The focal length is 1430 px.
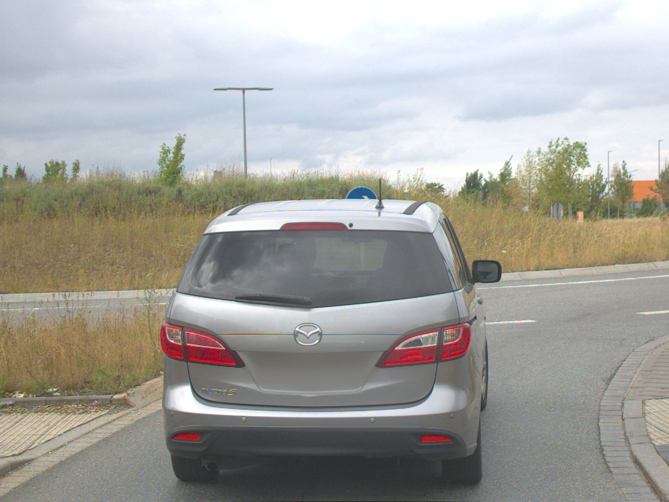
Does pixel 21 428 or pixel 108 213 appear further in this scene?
pixel 108 213

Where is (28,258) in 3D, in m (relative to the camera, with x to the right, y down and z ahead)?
(-5.62, 0.13, 26.40)

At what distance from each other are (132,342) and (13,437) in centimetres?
342

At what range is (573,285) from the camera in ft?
76.1

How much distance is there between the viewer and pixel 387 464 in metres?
7.14

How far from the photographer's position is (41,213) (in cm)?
3026

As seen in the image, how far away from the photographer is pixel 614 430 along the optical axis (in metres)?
10.2

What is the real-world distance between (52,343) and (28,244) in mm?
14823

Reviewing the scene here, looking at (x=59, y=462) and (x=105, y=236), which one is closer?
(x=59, y=462)

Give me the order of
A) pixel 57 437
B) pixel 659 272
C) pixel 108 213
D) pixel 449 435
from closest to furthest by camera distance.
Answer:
pixel 449 435, pixel 57 437, pixel 659 272, pixel 108 213

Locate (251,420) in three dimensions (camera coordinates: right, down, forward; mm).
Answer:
(-423, 853, 7265)

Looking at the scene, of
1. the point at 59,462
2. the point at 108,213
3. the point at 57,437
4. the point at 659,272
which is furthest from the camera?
the point at 108,213

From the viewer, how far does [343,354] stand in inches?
288

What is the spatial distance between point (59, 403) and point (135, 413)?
600 millimetres

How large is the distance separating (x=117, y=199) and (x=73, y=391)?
62.7ft

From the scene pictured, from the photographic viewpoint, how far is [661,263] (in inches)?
1080

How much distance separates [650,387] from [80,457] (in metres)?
5.19

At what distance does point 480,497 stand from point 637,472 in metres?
1.63

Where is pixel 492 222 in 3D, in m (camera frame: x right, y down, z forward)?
(3.38, -0.61, 30.59)

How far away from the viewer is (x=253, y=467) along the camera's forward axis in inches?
284

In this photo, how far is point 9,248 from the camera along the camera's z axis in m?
27.0

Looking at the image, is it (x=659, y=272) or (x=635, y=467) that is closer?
(x=635, y=467)

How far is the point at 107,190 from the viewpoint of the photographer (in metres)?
30.6
